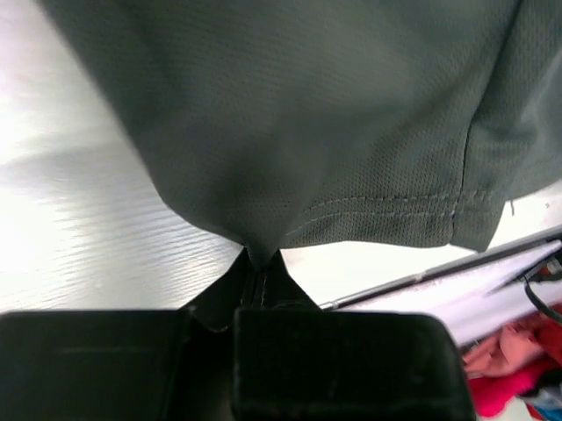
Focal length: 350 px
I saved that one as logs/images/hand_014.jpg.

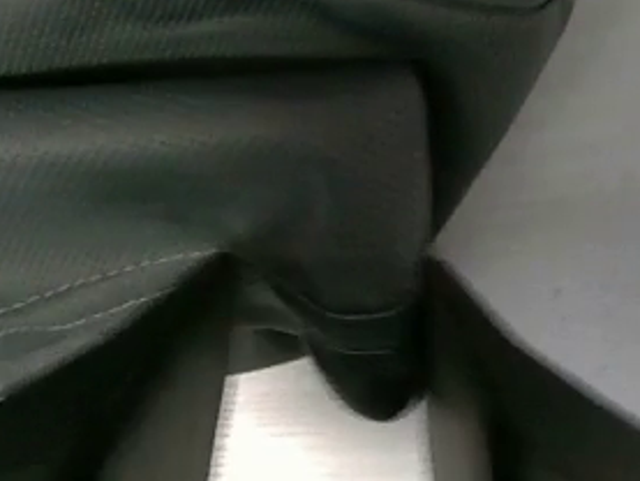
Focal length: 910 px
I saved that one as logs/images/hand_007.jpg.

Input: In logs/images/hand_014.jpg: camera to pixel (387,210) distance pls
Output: 138 mm.
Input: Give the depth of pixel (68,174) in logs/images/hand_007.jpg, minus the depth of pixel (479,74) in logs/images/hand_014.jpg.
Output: 26 mm.
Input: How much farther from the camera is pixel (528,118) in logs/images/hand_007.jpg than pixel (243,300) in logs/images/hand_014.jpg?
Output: 37 mm.
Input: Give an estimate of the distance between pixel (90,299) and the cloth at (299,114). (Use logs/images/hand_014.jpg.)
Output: 112 mm.
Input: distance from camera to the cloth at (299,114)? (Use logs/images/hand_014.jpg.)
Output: 95 mm.
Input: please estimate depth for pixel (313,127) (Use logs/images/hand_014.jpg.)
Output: 101 mm.
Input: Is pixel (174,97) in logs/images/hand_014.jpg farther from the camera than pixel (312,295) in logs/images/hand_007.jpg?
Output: No.
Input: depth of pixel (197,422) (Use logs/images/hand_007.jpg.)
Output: 118 mm.
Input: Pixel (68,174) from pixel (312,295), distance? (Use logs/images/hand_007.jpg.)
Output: 40 mm.
